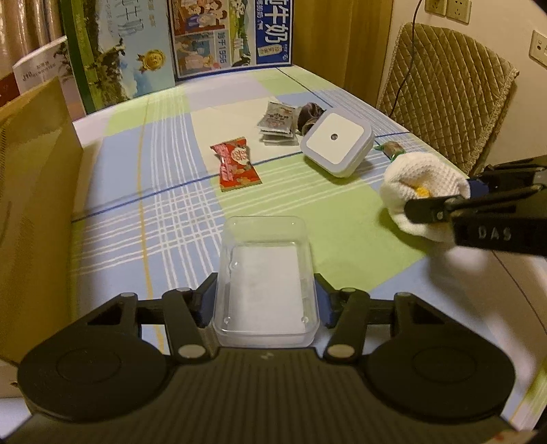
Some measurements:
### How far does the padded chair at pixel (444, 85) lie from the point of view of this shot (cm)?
54.9cm

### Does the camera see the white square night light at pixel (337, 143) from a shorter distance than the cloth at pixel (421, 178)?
No

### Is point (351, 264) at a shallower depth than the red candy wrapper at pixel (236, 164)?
Yes

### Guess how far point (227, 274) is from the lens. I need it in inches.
7.1in

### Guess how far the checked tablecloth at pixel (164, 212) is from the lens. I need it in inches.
8.9in

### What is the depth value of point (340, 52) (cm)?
68.8cm

